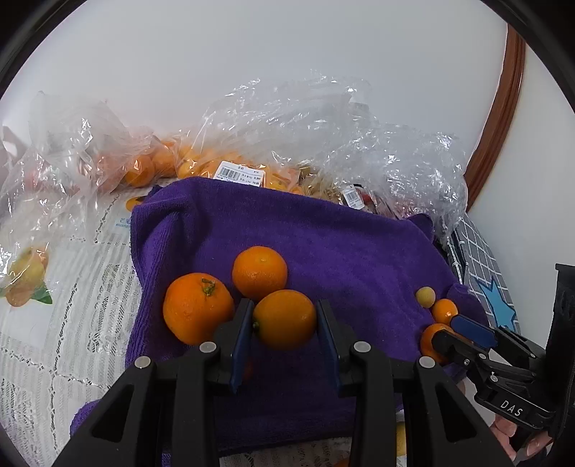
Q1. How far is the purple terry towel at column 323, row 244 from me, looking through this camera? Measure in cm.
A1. 24.1 cm

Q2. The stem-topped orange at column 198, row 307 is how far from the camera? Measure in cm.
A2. 10.6 cm

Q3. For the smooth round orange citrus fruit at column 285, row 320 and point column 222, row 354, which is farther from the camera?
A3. the smooth round orange citrus fruit at column 285, row 320

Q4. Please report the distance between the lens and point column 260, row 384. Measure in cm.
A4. 11.4 cm

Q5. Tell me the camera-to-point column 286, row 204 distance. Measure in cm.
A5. 23.2 cm

